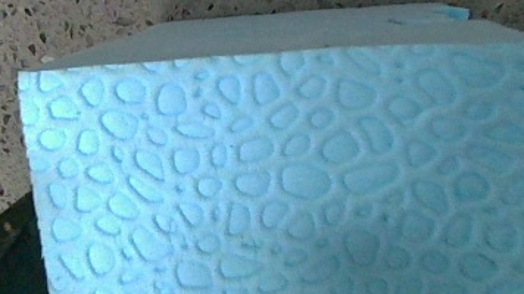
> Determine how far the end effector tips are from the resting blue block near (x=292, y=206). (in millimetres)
36
